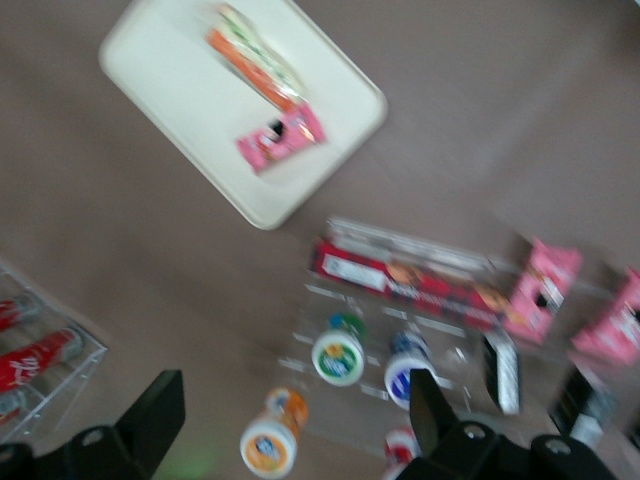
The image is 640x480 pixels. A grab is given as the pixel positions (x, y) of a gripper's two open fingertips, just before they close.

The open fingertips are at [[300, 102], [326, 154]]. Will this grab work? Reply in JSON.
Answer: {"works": false, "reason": "off_balance"}

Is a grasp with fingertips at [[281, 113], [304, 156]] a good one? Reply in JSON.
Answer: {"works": true}

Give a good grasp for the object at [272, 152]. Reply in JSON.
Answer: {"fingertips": [[271, 114], [295, 166]]}

